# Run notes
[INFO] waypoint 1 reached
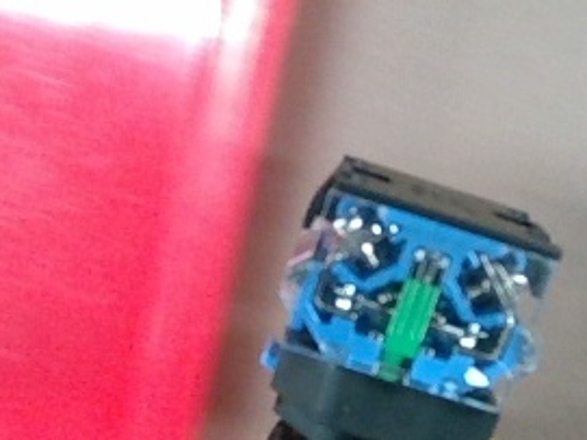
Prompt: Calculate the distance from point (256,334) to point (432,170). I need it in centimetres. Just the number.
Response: 7.2

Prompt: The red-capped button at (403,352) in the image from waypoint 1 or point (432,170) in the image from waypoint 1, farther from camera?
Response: point (432,170) in the image from waypoint 1

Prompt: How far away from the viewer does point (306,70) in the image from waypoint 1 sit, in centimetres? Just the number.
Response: 24.0

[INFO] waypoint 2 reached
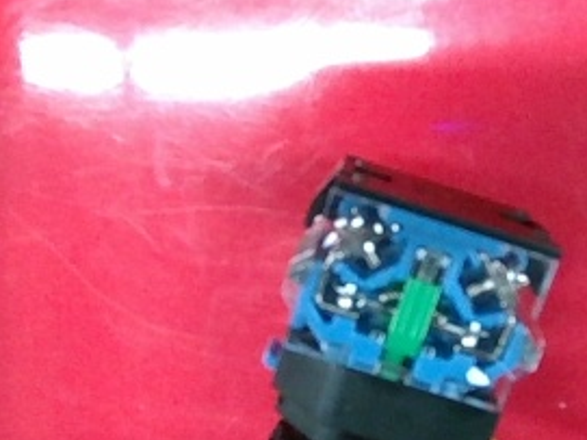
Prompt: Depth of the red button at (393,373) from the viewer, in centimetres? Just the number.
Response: 11.3

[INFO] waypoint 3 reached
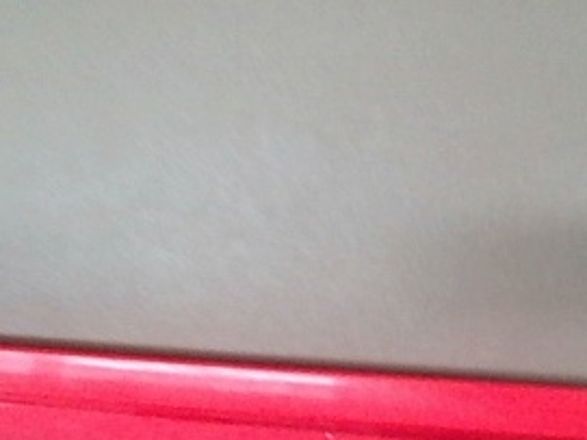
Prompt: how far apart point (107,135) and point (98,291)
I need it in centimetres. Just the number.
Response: 5.3

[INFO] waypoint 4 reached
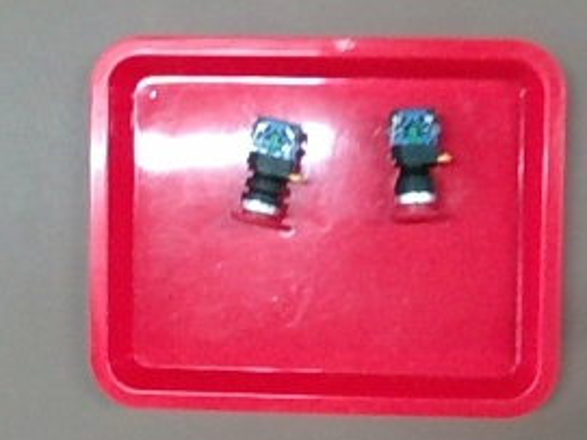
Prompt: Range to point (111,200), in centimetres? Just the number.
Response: 61.6

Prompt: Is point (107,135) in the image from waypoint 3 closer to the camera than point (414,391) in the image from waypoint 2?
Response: no

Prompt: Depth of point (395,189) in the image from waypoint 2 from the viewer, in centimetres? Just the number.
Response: 12.4

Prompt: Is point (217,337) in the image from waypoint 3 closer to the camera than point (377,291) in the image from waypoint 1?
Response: no

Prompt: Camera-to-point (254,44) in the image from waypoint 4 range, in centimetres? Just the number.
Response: 59.9

